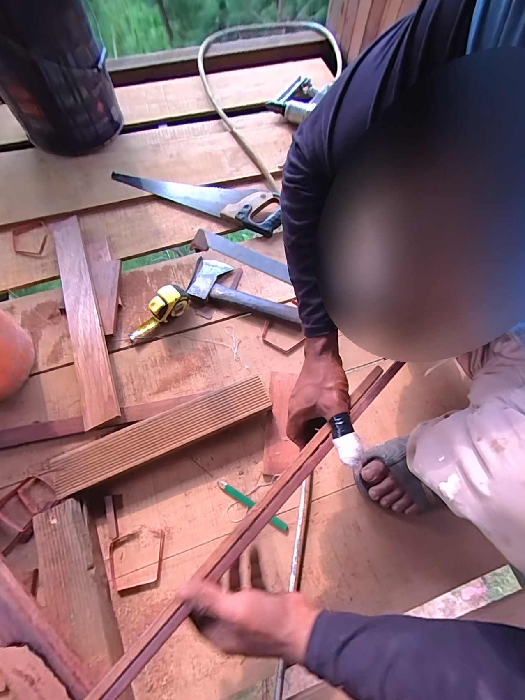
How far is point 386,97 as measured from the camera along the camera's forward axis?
0.224 metres

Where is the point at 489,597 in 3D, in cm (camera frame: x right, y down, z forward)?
(45.3, 49.4, 60.1)

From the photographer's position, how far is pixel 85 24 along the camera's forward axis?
664 millimetres

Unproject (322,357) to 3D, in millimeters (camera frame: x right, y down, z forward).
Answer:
(75, 9, 374)

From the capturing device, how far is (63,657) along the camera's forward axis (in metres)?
0.400

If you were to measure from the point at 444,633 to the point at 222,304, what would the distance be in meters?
0.579

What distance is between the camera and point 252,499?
52.3 cm

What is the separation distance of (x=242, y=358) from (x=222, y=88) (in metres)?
0.932

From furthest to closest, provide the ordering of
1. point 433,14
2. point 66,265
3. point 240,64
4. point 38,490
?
point 240,64, point 66,265, point 38,490, point 433,14

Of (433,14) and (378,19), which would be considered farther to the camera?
(378,19)

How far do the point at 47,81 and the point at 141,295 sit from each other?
1.652ft

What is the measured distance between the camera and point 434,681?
0.788 feet

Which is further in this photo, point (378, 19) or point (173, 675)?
point (378, 19)

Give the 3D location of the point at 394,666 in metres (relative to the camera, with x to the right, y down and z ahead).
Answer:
(0.112, 0.267, 0.254)

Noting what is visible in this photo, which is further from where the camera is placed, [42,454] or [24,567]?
[42,454]

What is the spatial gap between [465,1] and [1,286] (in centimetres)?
87.3

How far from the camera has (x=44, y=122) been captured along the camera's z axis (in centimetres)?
75.3

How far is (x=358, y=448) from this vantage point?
1.087 feet

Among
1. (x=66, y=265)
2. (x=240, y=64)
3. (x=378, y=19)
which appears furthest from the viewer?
(x=240, y=64)

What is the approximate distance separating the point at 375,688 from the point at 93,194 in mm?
1012

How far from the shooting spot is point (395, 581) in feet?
1.597

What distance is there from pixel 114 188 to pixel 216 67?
0.616 meters

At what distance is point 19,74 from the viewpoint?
637 millimetres
